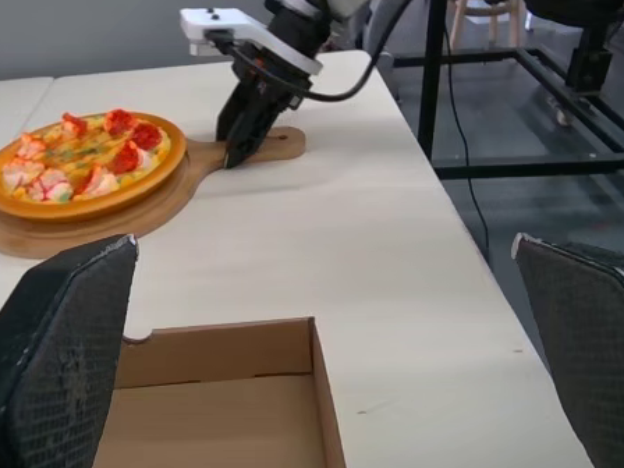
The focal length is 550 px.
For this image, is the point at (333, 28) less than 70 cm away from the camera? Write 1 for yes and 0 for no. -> 1
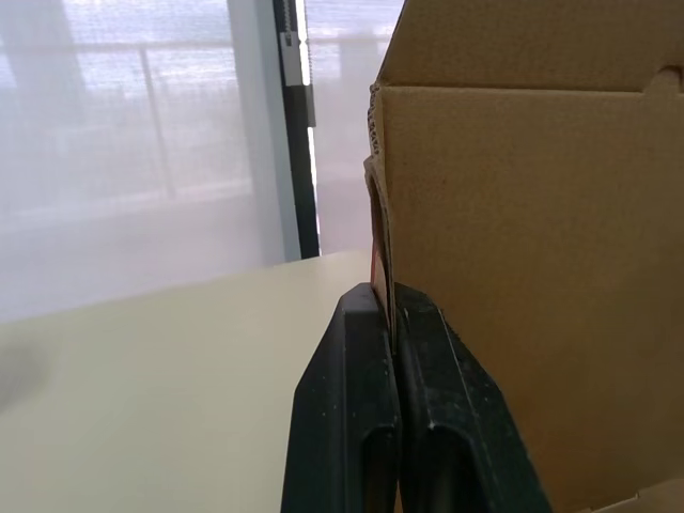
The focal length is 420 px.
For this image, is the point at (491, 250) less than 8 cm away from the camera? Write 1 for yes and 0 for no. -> 0
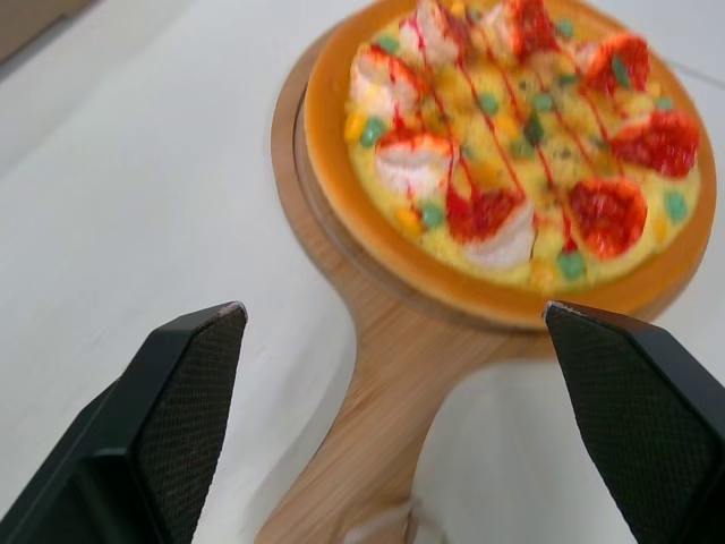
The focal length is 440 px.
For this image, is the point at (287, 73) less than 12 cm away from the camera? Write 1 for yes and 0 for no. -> 0
